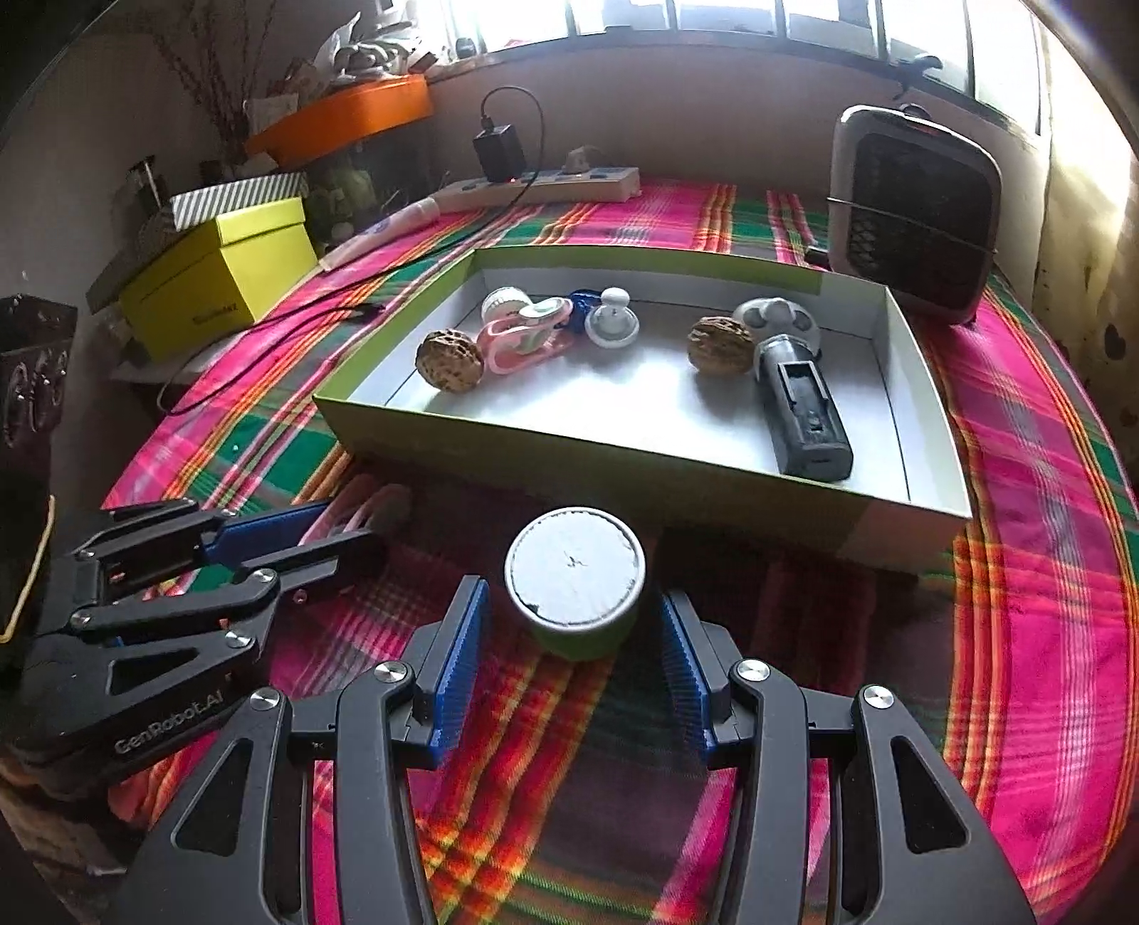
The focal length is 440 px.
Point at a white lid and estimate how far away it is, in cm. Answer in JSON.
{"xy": [575, 566], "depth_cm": 10.4}
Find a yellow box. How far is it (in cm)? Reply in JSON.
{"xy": [219, 280], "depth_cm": 31.2}
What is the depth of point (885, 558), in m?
0.112
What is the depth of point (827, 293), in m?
0.184
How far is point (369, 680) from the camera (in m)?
0.071
